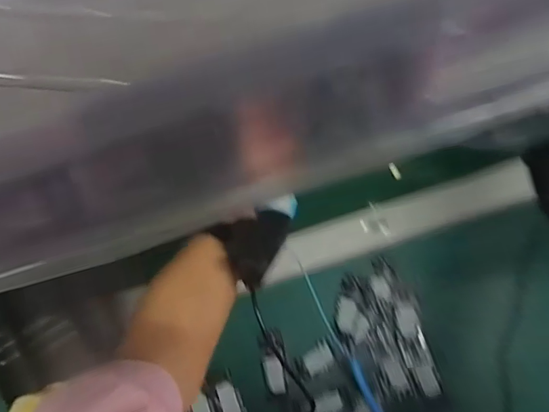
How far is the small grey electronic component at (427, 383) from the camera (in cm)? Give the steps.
Edges: (422, 364), (434, 397)
Actual size: about 3.7 cm
Apparent size = sqrt((434 - 422)^2 + (397 - 364)^2) = 35 px
Focal length: about 470 px
Depth = focal length * actual size / apparent size = 470 * 3.7 / 35 = 49.7 cm
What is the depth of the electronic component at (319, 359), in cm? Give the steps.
Edges: (303, 366), (332, 353)
Actual size: about 3.5 cm
Apparent size = sqrt((332 - 303)^2 + (366 - 353)^2) = 32 px
Depth = focal length * actual size / apparent size = 470 * 3.5 / 32 = 51.4 cm
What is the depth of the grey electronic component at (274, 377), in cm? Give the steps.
Edges: (269, 353), (279, 395)
Actual size: about 4.6 cm
Apparent size = sqrt((279 - 269)^2 + (395 - 353)^2) = 43 px
Depth = focal length * actual size / apparent size = 470 * 4.6 / 43 = 50.3 cm
